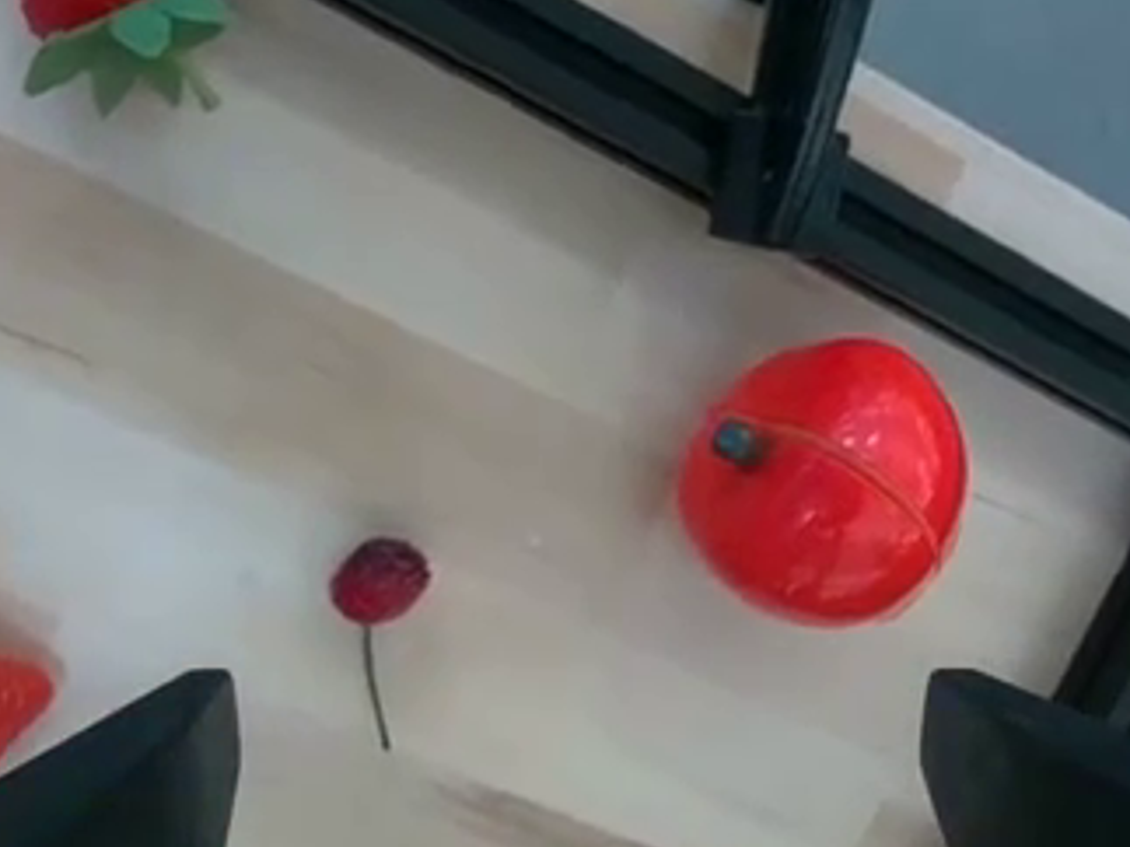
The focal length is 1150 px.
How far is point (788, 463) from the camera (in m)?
0.221
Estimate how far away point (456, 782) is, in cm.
26.9
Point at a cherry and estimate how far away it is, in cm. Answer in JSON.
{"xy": [383, 582], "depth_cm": 23.9}
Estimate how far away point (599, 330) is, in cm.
25.5
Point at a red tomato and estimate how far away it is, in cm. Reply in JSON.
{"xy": [823, 481], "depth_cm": 21.9}
